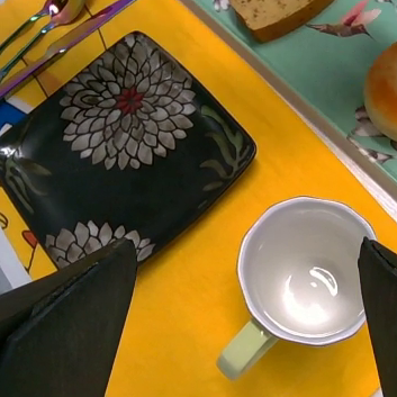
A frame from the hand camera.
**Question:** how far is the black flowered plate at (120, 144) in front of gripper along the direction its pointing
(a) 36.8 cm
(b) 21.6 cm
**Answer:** (b)

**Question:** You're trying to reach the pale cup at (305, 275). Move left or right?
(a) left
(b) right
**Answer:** (b)

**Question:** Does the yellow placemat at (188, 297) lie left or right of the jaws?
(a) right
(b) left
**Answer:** (b)

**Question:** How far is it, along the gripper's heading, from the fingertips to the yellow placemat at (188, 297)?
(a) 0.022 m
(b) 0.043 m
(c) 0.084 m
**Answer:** (c)

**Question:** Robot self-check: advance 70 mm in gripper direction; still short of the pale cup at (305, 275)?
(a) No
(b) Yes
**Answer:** (b)

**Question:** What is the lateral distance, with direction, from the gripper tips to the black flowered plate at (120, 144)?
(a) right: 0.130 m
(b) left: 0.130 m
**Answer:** (b)

